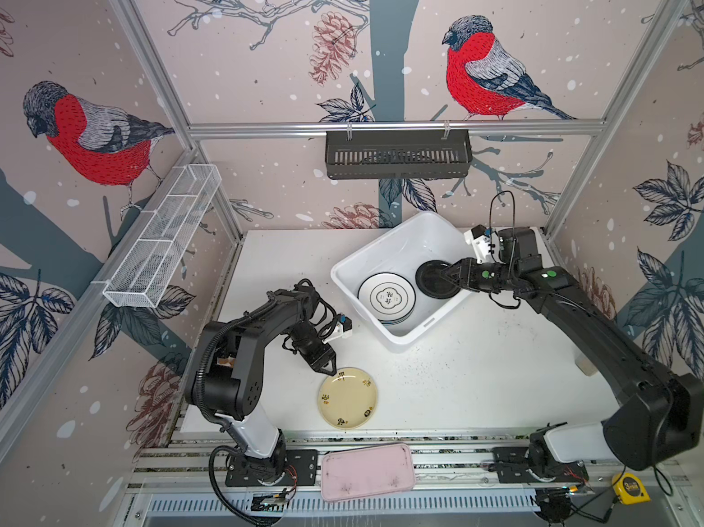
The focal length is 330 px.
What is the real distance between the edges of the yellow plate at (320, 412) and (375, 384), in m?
0.156
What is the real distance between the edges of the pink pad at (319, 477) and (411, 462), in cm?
20.4
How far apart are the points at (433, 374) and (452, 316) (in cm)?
18.9
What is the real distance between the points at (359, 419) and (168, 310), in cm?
59.1
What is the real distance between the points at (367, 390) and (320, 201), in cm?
66.8
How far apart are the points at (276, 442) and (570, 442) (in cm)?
55.1
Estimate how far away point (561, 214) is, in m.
1.190
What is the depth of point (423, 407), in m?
0.841
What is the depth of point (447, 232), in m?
1.060
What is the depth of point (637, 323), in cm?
84.6
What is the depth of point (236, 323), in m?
0.525
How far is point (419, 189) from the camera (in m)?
1.152
